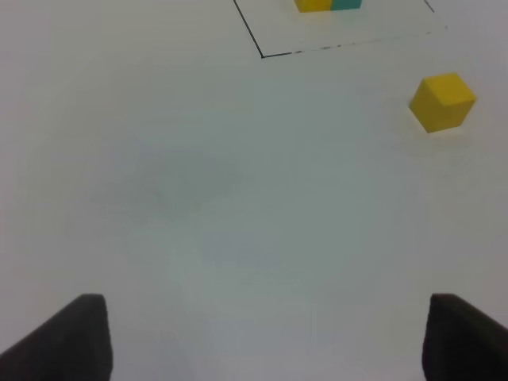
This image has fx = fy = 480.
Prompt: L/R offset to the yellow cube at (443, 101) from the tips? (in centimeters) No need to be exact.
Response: right: 17 centimeters

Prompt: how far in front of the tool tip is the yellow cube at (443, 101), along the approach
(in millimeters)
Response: 338 millimeters

